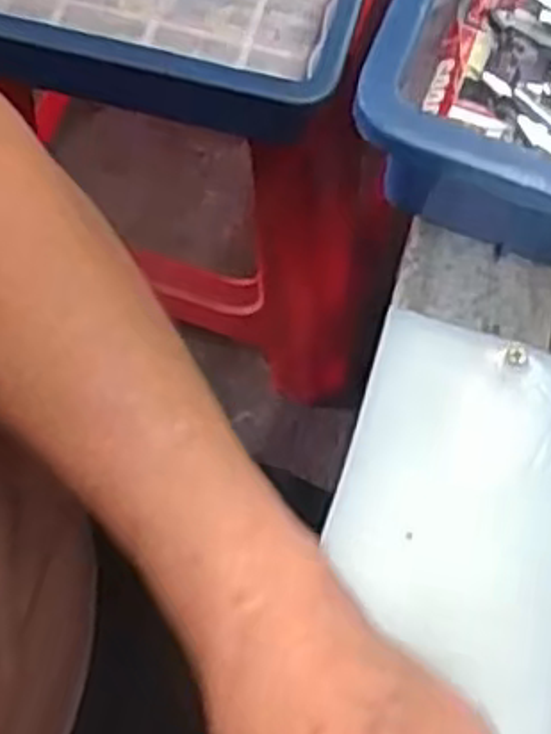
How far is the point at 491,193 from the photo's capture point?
1.126 feet

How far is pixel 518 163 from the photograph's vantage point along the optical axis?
332mm

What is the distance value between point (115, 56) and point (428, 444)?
0.290m

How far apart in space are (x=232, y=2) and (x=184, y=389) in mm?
378

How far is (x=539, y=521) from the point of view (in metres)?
0.364

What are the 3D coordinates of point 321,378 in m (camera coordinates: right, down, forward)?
(0.044, 0.010, 0.976)

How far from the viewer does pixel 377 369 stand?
0.386m

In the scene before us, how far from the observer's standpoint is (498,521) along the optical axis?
36.4 centimetres

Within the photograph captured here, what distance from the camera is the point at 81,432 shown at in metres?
0.315

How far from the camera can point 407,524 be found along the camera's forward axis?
1.191ft

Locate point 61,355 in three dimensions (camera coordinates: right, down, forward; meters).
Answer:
(-0.065, -0.004, 0.316)

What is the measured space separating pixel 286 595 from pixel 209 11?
16.93 inches

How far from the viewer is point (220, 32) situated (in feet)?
2.037

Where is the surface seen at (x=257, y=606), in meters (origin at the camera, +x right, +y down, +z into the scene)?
(-0.005, 0.067, 0.294)

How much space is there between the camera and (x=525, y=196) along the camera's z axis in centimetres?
33.7

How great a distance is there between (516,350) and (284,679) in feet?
0.525

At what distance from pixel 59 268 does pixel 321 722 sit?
153mm
